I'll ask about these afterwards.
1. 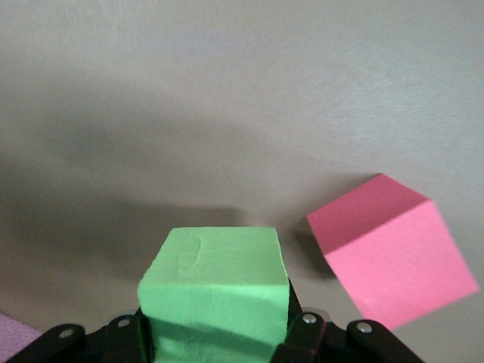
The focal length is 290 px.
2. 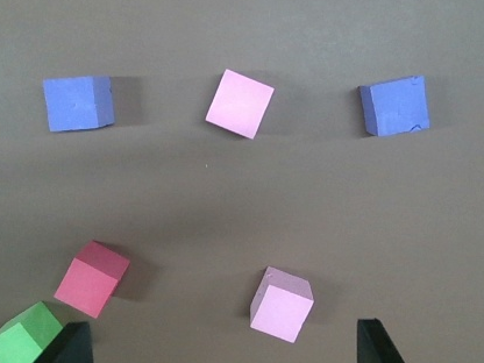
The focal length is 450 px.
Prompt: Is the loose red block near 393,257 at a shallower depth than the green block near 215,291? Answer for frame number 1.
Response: Nope

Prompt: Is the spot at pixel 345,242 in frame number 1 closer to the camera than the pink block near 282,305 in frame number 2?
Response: Yep

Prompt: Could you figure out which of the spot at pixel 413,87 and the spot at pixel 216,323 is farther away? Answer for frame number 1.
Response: The spot at pixel 413,87

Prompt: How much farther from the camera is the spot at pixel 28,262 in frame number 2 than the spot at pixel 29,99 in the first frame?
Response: 16.6 in

